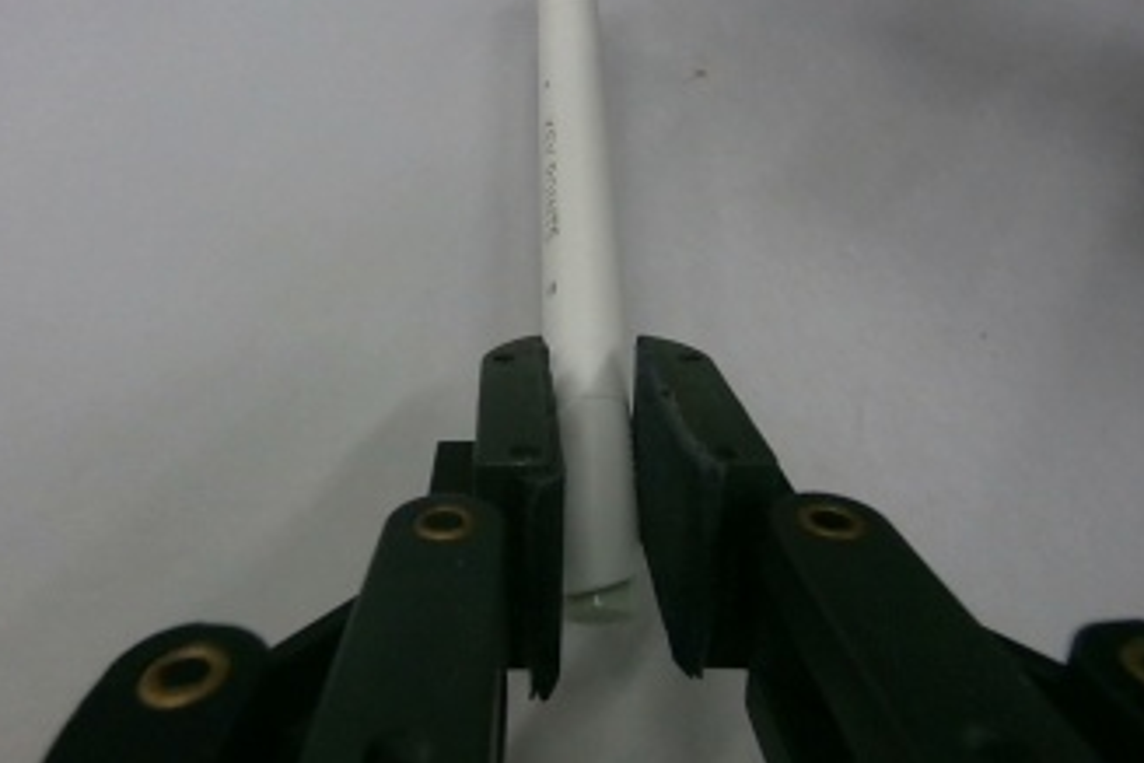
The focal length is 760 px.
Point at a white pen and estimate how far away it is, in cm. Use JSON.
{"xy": [575, 194], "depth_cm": 12.3}
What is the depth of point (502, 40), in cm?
19.2
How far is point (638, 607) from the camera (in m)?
0.103
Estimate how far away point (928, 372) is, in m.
0.141
